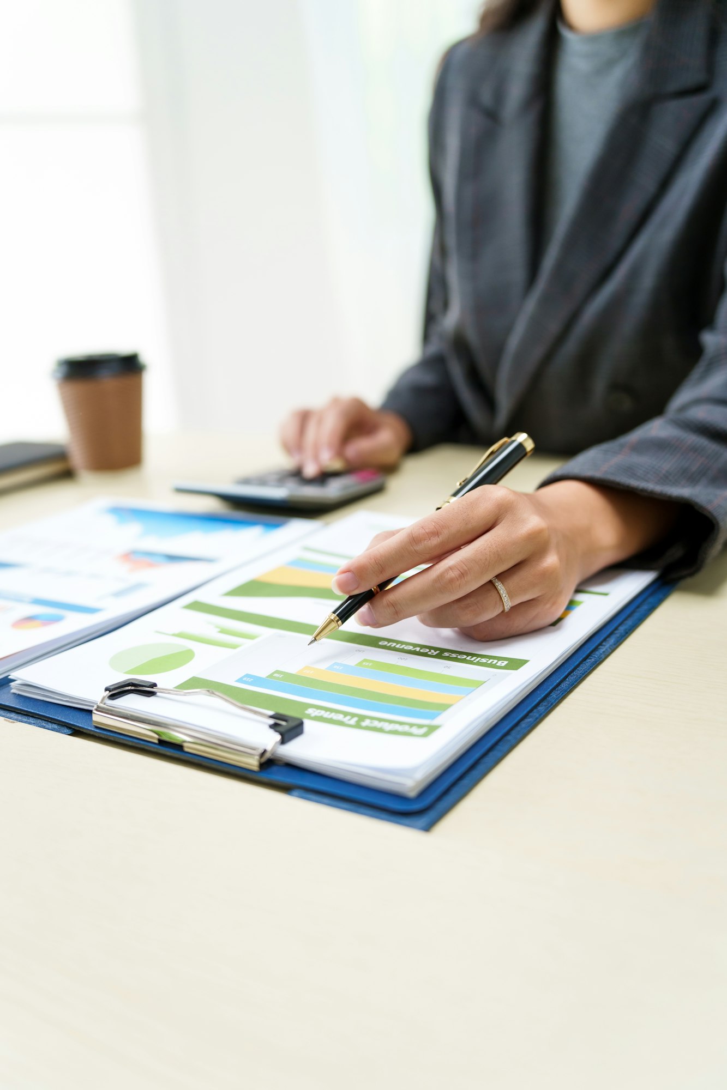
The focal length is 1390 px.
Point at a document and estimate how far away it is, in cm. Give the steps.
Pixel: (332, 678)
Opposite edges: (22, 669), (624, 604)
Size in pixels = sqrt((624 - 22)**2 + (669 - 604)**2) = 605 px
True size ~ 29.8 cm
Depth = focal length * true size / size in pixels = 1390 * 29.8 / 605 = 68.5 cm
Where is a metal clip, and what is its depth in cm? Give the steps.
Pixel: (187, 730)
Opposite edges: (95, 706), (296, 737)
Size in pixels = sqrt((296 - 95)**2 + (737 - 706)**2) = 203 px
True size ~ 9.2 cm
Depth = focal length * true size / size in pixels = 1390 * 9.2 / 203 = 63.0 cm
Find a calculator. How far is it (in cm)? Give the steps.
Pixel: (295, 488)
Opposite edges: (177, 490), (382, 486)
Size in pixels = sqrt((382 - 177)**2 + (490 - 486)**2) = 205 px
True size ~ 14.1 cm
Depth = focal length * true size / size in pixels = 1390 * 14.1 / 205 = 95.6 cm
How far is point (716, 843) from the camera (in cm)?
57.6
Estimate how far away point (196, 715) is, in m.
0.639
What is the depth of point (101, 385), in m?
1.055
